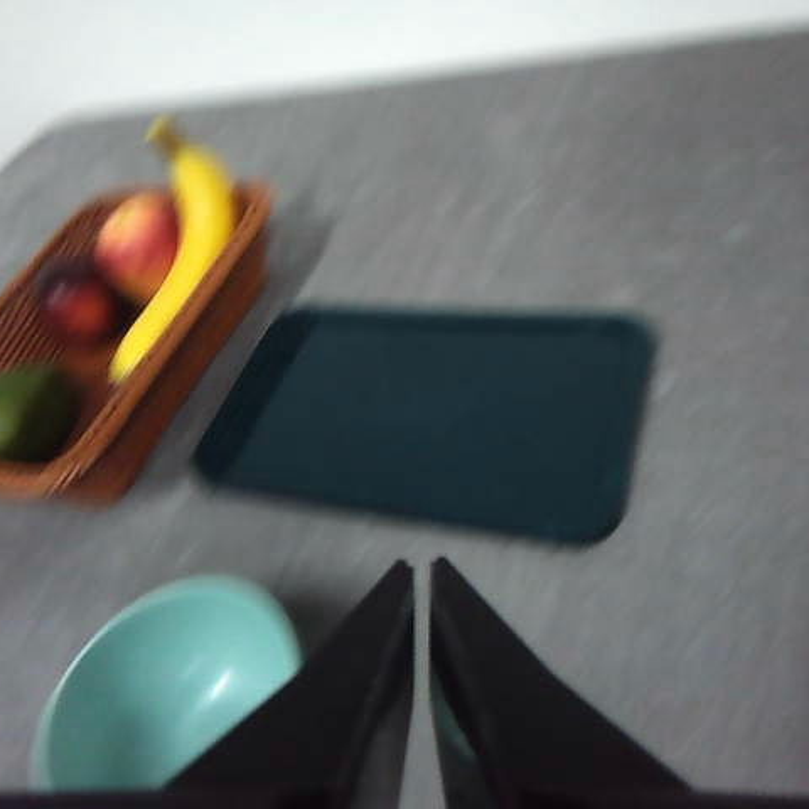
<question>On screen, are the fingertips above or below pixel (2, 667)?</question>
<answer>above</answer>
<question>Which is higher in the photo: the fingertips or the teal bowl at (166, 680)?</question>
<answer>the fingertips</answer>
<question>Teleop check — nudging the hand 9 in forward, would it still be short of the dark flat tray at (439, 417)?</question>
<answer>yes</answer>
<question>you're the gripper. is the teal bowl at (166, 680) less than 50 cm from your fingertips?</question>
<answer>yes</answer>
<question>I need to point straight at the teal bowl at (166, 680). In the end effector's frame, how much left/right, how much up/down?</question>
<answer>left: 4.9 in, then down: 7.6 in</answer>
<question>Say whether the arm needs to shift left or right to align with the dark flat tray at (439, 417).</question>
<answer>right</answer>
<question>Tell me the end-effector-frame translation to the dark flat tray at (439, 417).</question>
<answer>right: 0.5 in, then down: 4.0 in, then forward: 12.6 in</answer>
